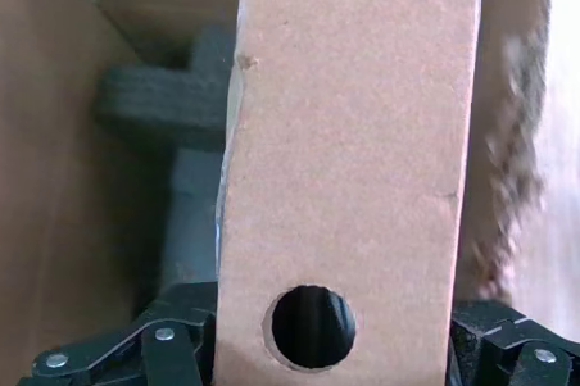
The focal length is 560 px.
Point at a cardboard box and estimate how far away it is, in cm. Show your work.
Position in the image: (347, 131)
Endpoints: (223, 214), (457, 234)
Size in the image = sqrt((457 - 223)**2 + (234 - 214)**2) = 235 px
True size ~ 4.9 cm
Distance = focal length * true size / size in the image = 560 * 4.9 / 235 = 11.7 cm
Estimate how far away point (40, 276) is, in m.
0.442
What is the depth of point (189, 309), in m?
0.128
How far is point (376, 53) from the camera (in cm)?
11.6
